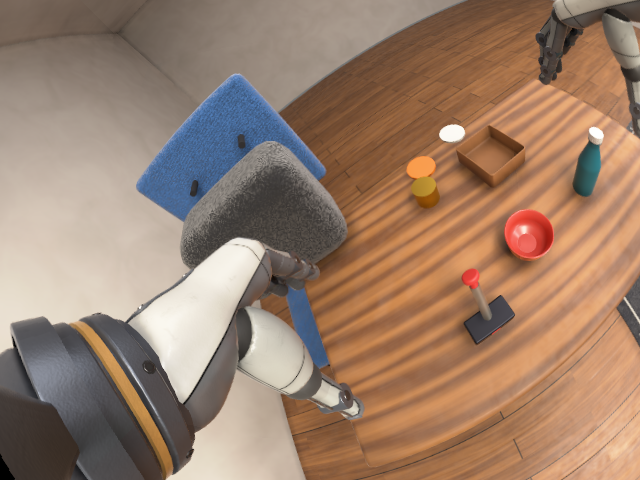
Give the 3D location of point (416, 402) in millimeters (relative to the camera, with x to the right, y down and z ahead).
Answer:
(187, 314, 400)

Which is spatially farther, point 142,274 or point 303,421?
point 303,421

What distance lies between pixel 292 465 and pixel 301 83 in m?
4.670

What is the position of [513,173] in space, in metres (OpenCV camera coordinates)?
(0.483, -0.166, 0.494)

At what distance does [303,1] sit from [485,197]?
164.68 inches

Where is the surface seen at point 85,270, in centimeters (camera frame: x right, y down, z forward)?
(-104.2, 13.6, 79.0)

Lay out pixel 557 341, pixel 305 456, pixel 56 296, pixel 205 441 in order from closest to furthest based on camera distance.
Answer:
pixel 557 341 < pixel 56 296 < pixel 205 441 < pixel 305 456

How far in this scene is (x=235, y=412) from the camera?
1.043 m

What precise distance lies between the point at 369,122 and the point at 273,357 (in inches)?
99.61

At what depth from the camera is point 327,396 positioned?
11.9 centimetres

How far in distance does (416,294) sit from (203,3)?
14.359ft

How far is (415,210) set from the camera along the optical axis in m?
0.620

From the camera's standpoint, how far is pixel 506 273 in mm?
418

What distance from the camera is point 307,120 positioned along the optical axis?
9.995 feet

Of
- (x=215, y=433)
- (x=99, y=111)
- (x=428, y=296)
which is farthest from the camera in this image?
(x=99, y=111)

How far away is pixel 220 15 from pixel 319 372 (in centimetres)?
436.1

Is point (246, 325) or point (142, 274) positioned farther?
point (142, 274)

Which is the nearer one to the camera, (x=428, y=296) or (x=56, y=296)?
(x=428, y=296)

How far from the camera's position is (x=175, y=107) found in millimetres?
2605

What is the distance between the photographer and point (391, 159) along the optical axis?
1860mm

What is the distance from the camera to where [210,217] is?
0.530 meters

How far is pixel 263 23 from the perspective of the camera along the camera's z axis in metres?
2.795

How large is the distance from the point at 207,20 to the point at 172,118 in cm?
181.0
